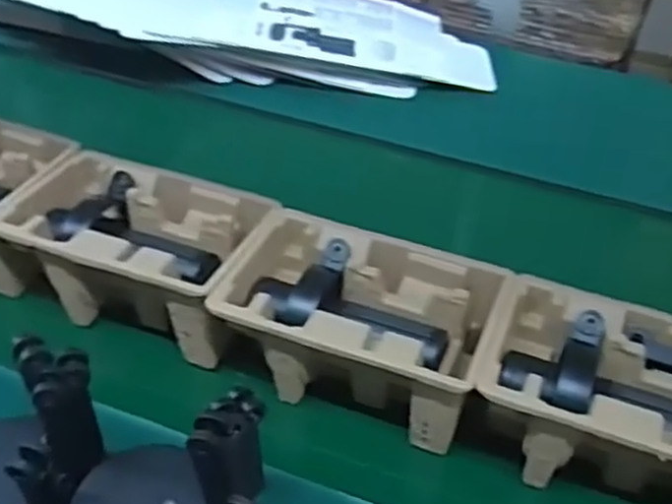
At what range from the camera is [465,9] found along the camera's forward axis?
1.910 meters

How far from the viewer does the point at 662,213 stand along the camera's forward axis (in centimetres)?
203.2

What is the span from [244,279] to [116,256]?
0.108 meters

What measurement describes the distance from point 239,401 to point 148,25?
71.5cm

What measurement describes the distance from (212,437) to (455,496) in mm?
294

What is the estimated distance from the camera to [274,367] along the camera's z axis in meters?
0.616

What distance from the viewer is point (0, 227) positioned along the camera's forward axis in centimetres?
66.1

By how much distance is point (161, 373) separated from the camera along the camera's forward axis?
87.2 centimetres

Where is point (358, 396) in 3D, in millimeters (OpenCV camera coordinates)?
(21, 130, 638)

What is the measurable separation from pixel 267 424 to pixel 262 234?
173mm

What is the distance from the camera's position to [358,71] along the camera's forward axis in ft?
3.531

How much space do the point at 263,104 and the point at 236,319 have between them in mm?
580

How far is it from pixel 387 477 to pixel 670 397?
0.254 m

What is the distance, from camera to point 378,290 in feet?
2.084

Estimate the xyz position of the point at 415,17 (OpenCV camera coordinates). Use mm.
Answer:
(135, -382, 1260)

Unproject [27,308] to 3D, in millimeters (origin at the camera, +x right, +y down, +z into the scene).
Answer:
(-345, 67, 833)

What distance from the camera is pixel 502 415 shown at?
62.8 cm

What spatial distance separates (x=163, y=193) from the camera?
73.1 centimetres
